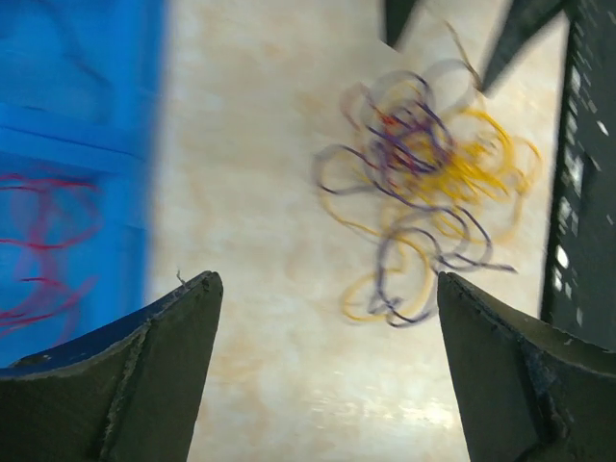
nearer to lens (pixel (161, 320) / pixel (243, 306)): pixel (161, 320)
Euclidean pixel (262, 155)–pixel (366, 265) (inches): 4.2
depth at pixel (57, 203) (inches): 12.0
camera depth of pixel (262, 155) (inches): 11.8
